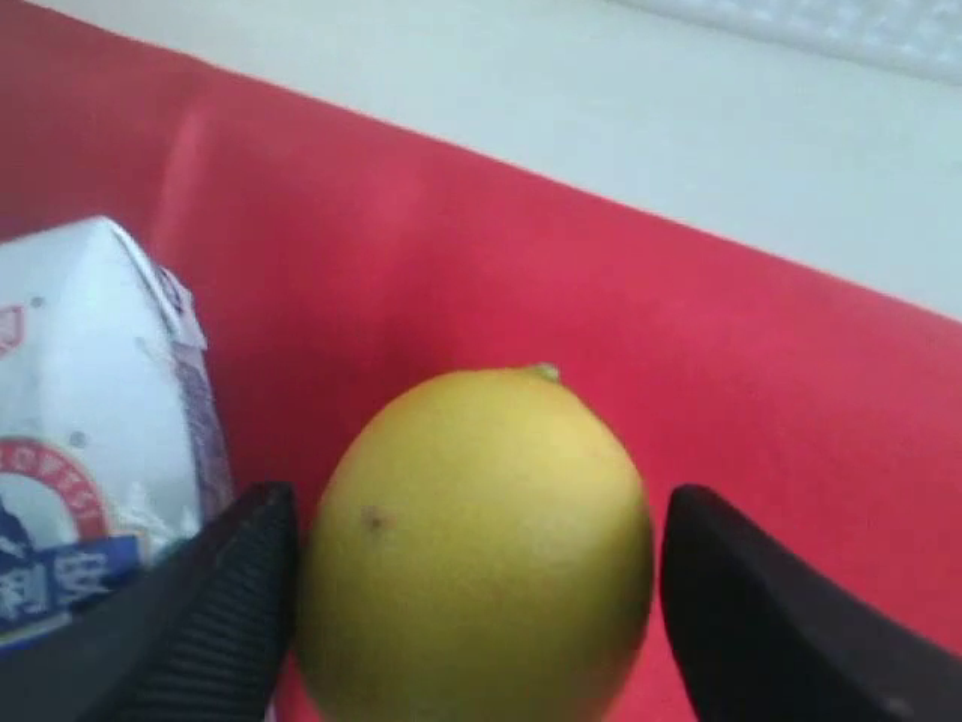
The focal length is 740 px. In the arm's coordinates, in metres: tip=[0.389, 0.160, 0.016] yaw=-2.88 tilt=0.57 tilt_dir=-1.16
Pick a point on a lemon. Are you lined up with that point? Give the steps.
Lemon: at (474, 543)
Where the gripper would land: (488, 538)
Gap right in the image ≈ 0.000 m
Gap up in the image ≈ 0.001 m
Image right, in the arm's axes = (cos(yaw), sin(yaw)) = (cos(-2.88), sin(-2.88)) = (-0.966, -0.259)
Image up, in the arm's axes = (-sin(yaw), cos(yaw)) = (0.259, -0.966)
Move = gap right * image right + gap up * image up = 0.000 * (-0.966, -0.259) + 0.001 * (0.259, -0.966) = (0.000, -0.001) m
Goal = tip + move = (0.389, 0.160) + (0.000, -0.001) = (0.389, 0.159) m
Length of the move = sqrt(0.000^2 + (-0.001)^2) = 0.001 m
Lined up (within 0.02 m)? 0.001 < 0.02, so yes
